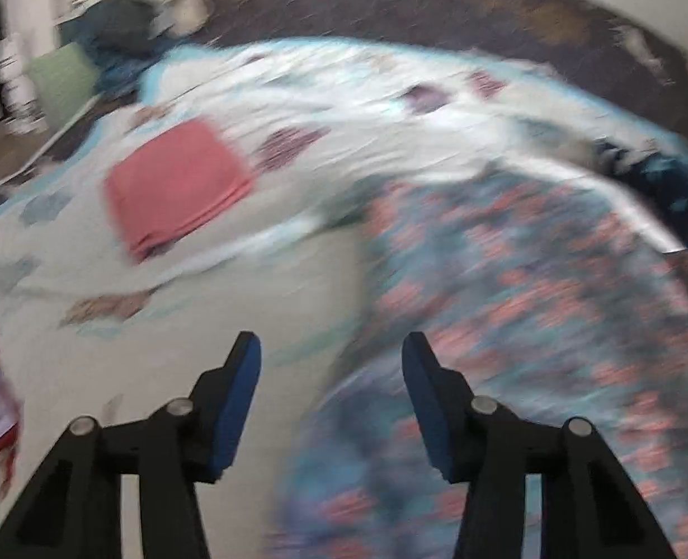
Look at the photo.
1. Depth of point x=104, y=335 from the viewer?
27.3 cm
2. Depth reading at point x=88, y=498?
4.4 cm
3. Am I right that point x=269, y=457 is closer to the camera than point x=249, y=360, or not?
no
